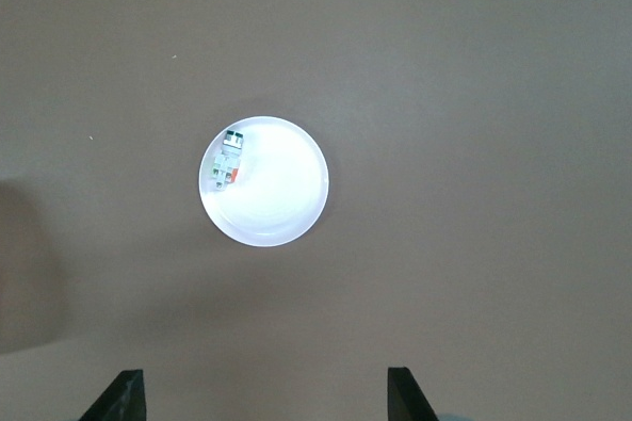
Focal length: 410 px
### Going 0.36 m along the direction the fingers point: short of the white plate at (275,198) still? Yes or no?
Yes.

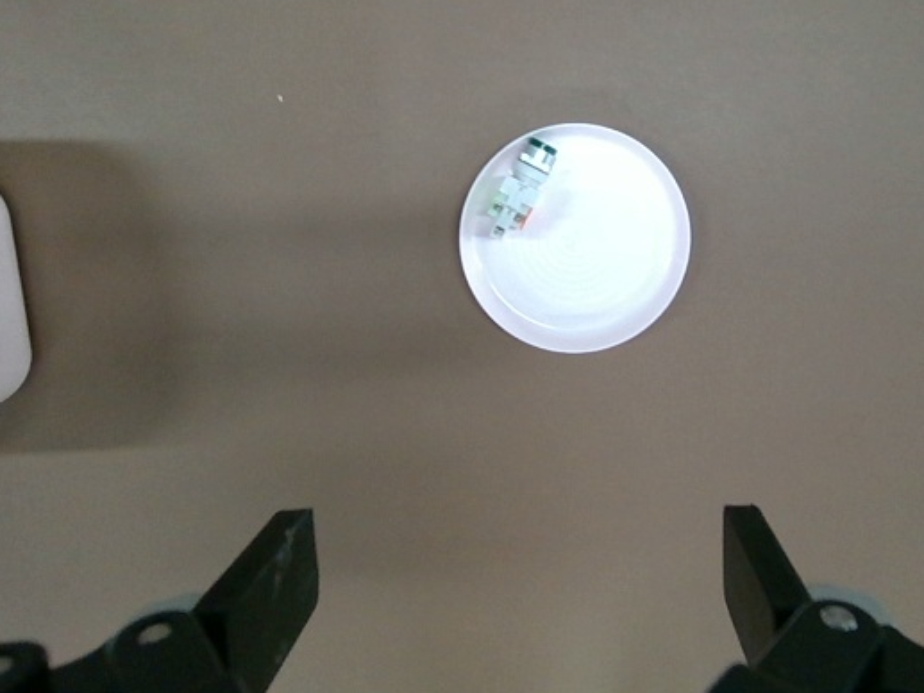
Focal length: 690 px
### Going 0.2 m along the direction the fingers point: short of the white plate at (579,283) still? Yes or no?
Yes.

